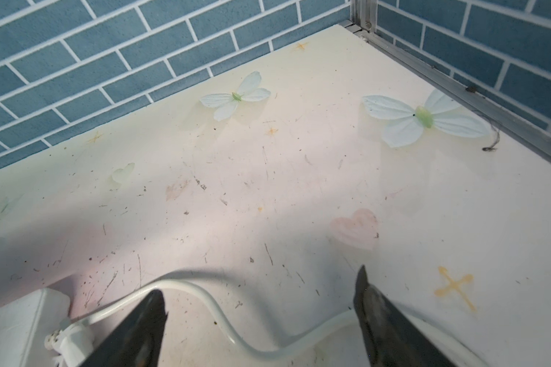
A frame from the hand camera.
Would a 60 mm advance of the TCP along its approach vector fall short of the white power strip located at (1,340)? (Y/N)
N
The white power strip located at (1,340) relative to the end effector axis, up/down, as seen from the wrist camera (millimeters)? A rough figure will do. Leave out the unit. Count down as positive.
119
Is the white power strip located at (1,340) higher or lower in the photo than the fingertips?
lower
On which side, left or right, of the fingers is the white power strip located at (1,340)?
left
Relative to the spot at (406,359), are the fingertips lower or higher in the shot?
higher
